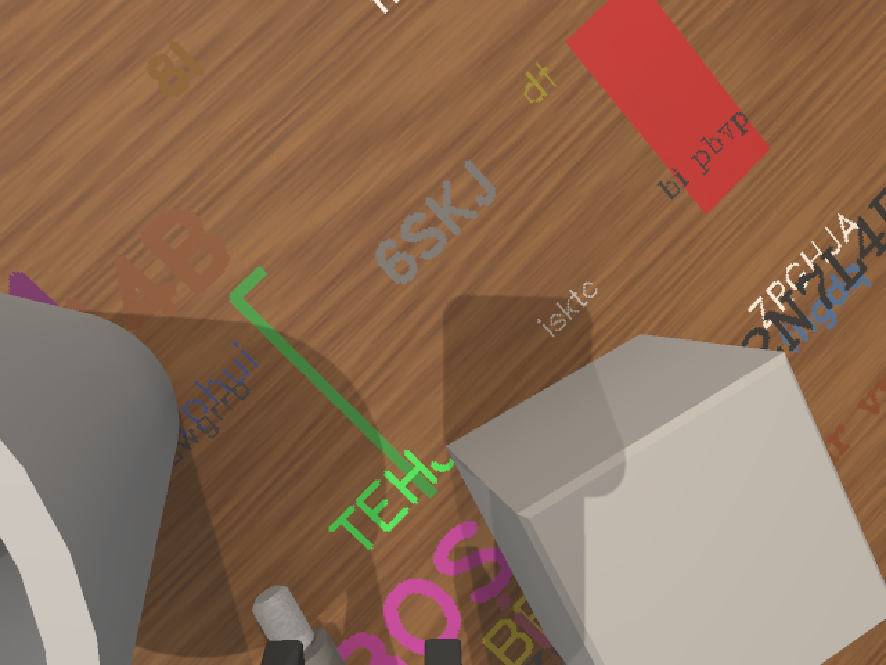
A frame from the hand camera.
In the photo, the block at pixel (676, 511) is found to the right of the gripper.
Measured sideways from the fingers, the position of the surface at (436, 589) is 1 centimeter right.
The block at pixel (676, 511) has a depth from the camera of 12 centimeters.
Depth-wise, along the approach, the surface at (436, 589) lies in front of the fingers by 5 centimeters.
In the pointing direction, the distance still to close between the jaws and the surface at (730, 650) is 1 centimeter.
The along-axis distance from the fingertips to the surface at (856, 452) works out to 8 centimeters.
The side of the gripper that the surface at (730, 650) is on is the right.
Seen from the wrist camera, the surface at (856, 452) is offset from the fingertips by 12 centimeters right.
